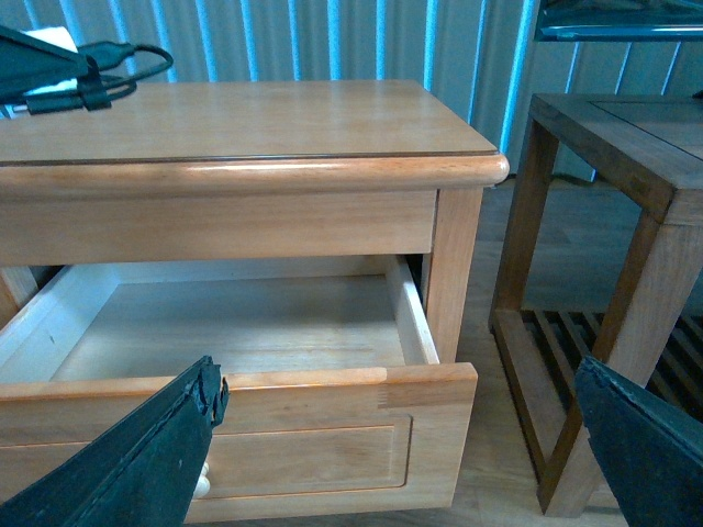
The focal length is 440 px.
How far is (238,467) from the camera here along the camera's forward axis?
0.300 m

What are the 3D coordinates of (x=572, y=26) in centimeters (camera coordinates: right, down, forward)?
(24.0, -26.3, 47.1)

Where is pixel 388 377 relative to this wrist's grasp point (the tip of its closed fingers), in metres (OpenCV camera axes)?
(0.015, 0.045, 0.171)

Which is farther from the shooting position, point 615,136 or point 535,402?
point 535,402

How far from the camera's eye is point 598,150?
48.7 cm

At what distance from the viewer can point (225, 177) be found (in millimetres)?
333

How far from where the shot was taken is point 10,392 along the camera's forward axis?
261mm

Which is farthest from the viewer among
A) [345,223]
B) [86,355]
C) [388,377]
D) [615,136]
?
[615,136]

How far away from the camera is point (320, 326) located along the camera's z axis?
1.571ft

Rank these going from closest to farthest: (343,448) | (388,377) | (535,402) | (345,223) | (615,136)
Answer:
(388,377) < (343,448) < (345,223) < (615,136) < (535,402)

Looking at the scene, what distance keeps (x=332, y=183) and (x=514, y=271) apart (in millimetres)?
620

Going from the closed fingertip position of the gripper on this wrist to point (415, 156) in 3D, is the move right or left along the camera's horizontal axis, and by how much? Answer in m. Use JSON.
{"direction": "right", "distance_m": 0.043}

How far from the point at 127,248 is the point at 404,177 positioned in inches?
9.48

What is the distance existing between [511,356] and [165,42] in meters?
1.504

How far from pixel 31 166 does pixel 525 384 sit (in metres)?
0.723

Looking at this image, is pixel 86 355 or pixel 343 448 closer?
pixel 343 448

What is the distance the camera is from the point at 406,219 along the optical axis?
0.373 m

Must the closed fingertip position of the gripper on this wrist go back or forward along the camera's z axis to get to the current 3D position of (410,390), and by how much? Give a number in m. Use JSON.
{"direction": "forward", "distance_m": 0.174}

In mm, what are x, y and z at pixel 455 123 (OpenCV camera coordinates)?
(102, -143, 430)

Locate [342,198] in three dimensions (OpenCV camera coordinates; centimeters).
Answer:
(-0.8, -5.8, 35.8)

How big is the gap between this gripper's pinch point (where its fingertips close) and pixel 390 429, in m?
0.211

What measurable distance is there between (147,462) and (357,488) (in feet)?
0.934

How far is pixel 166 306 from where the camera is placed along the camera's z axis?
1.664 feet

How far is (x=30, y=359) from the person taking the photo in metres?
0.387

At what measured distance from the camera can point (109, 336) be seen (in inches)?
18.36

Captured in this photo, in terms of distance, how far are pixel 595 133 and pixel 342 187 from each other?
337 millimetres

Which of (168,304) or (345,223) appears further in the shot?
(168,304)
